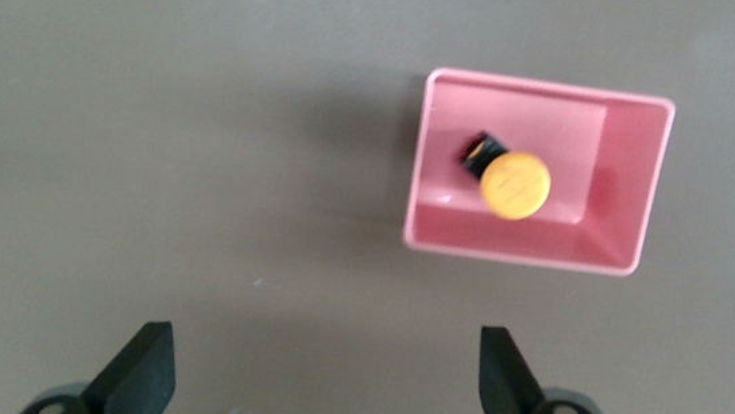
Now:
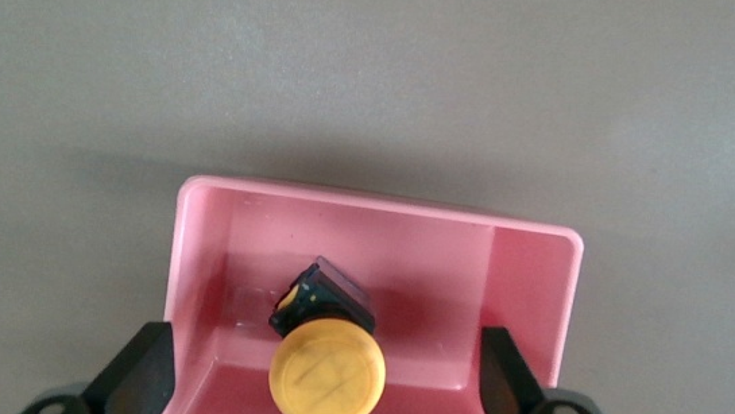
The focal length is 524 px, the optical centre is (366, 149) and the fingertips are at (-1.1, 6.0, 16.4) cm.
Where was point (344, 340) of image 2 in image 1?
[527, 163]
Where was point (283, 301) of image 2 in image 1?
[472, 153]
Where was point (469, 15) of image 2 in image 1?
out of view
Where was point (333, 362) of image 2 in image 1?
[521, 175]
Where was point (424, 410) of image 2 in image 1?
[555, 232]
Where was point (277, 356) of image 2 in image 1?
[487, 173]
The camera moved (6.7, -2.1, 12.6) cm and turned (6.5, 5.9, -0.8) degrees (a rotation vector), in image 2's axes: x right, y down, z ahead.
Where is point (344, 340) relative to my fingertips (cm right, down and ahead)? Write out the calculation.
In image 1: (527, 163)
Lens distortion: small
Without the rotation = (527, 163) rotated by (-6.5, -5.9, 0.8) degrees = (470, 224)
Parallax in x = 470 - 344 = 126 px
Pixels from centre = 470 - 366 = 104 px
Depth = (focal length · move right - pixels from centre · move ahead) / parallax = (524 · 6.7 - 104 · 12.6) / 126 = (3510.8 - 1310.4) / 126 = 2200.4 / 126 = 17.5 cm
Right of the camera = (x - centre x) · depth / focal length = (344 - 366) · 17.5 / 524 = -0.7 cm
Down from the camera = (y - centre y) · depth / focal length = (340 - 149) · 17.5 / 524 = 6.4 cm
From the fingertips = (right, down, depth) - fingertips = (-0.7, 6.4, 17.5) - (-1.1, 6.0, 16.4) = (0.4, 0.4, 1.1) cm
Between the fingers? maybe
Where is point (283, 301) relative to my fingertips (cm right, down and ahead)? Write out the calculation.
In image 1: (472, 153)
Lens distortion: small
Without the rotation = (472, 153) rotated by (-6.5, -5.9, 0.8) degrees = (417, 213)
Parallax in x = 417 - 283 = 134 px
Pixels from centre = 417 - 366 = 51 px
Depth = (focal length · move right - pixels from centre · move ahead) / parallax = (524 · 6.7 - 51 · 12.6) / 134 = (3510.8 - 642.6) / 134 = 2868.2 / 134 = 21.4 cm
Right of the camera = (x - centre x) · depth / focal length = (283 - 366) · 21.4 / 524 = -3.4 cm
Down from the camera = (y - centre y) · depth / focal length = (301 - 149) · 21.4 / 524 = 6.2 cm
From the fingertips = (right, down, depth) - fingertips = (-3.4, 6.2, 21.4) - (-1.1, 6.0, 16.4) = (-2.3, 0.2, 5.0) cm
Between the fingers? no
